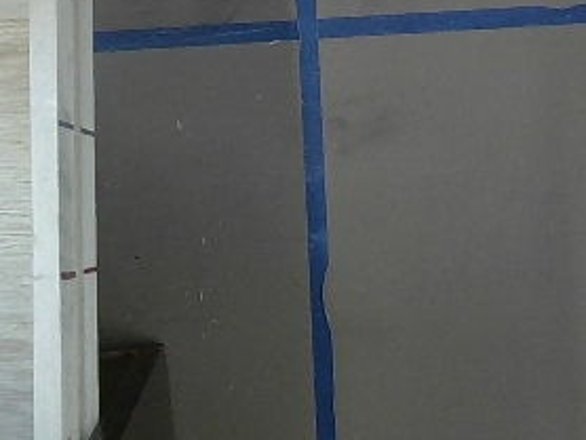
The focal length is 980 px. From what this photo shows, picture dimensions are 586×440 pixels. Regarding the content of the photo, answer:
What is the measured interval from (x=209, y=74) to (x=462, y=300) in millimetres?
171

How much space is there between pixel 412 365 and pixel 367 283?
4.9 centimetres

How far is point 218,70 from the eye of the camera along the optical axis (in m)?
0.48

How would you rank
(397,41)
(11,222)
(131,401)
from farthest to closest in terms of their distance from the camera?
(397,41) > (131,401) > (11,222)

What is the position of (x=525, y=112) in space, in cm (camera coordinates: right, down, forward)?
(11.6, -5.4, 48.8)

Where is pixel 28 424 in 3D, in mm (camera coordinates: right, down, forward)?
(-101, 78, 374)

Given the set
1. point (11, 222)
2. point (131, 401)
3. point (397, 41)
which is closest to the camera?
point (11, 222)

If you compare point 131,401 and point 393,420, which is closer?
point 131,401

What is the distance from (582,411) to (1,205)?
0.31m

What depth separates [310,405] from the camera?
1.663 feet

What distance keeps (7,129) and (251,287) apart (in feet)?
0.55

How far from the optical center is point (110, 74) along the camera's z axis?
482 millimetres

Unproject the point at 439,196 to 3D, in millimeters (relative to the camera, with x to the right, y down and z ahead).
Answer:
(74, -12, 493)

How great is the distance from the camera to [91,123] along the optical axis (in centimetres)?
37.9

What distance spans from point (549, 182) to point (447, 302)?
0.260 feet

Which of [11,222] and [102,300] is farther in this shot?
[102,300]

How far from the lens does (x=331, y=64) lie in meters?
0.48

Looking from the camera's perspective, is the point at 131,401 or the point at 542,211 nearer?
the point at 131,401

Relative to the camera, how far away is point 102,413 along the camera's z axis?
1.318 ft

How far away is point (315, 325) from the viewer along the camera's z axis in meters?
0.50

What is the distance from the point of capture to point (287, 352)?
19.81 inches

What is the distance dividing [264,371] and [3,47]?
0.714ft

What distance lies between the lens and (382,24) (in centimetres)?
48.0
